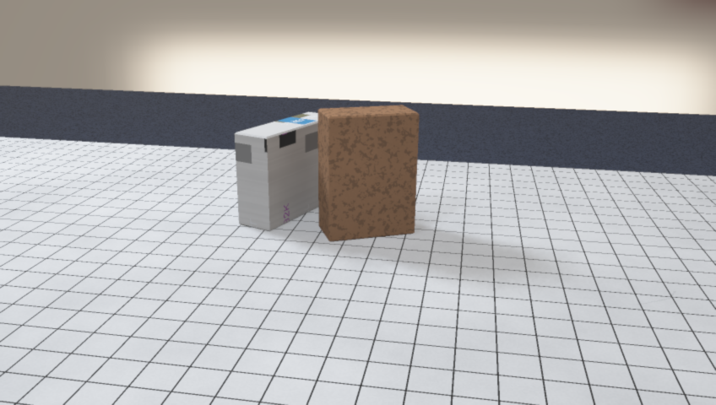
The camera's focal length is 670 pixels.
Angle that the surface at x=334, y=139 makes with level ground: 90°
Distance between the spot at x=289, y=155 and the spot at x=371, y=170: 5 centimetres
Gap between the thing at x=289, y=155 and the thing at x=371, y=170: 2 centimetres
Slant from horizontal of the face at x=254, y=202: 90°
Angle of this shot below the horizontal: 19°
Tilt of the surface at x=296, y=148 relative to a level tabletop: 90°
